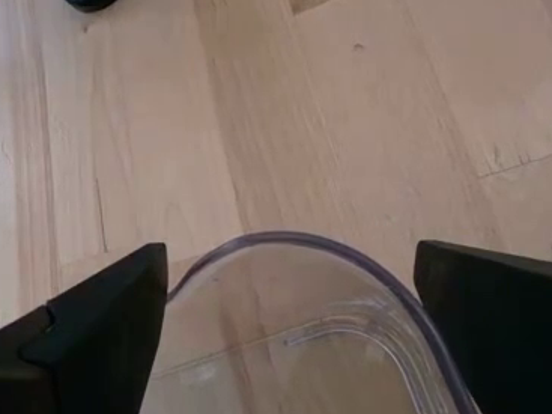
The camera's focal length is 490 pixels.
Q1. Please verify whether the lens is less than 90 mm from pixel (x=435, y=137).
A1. Nope.

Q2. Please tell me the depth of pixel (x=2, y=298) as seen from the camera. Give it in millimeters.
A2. About 237 mm.

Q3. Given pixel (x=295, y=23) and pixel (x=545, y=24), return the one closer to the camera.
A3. Pixel (x=545, y=24).

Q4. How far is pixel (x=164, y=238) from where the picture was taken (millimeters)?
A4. About 219 mm.

